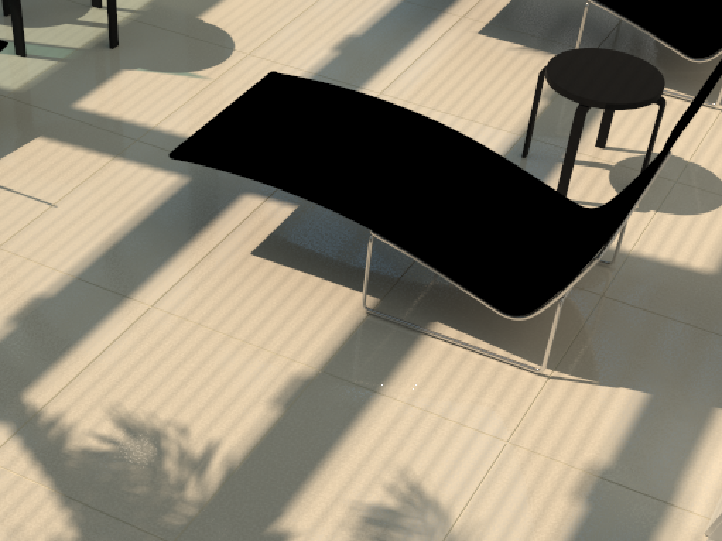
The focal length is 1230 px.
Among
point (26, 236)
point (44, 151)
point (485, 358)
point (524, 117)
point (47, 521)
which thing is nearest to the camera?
point (47, 521)

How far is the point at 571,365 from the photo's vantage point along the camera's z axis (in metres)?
5.26

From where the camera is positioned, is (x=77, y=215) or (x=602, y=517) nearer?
(x=602, y=517)

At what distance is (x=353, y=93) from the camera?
603 cm

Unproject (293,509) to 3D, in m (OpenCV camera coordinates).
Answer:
(-0.24, 0.85, 4.41)

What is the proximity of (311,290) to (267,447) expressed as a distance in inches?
41.1

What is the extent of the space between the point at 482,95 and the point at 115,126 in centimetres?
201

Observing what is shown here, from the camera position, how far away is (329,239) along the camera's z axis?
5.88m

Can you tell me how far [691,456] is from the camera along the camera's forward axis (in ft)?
15.9

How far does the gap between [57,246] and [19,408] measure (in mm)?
1120

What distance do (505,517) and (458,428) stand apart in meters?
0.50

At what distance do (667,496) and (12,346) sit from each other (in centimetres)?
267

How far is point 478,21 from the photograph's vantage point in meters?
7.91

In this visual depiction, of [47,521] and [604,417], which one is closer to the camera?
[47,521]

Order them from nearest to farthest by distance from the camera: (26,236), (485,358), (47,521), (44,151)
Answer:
(47,521), (485,358), (26,236), (44,151)

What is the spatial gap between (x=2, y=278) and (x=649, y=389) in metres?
2.79

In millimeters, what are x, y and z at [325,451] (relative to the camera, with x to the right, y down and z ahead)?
(-130, 677, 4683)

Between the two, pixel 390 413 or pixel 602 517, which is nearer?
pixel 602 517

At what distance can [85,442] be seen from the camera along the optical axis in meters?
4.60

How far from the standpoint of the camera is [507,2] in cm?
816

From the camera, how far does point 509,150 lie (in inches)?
263

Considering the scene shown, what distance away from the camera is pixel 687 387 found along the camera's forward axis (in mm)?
5200

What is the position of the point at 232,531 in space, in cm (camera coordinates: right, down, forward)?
(-45, 91, 429)
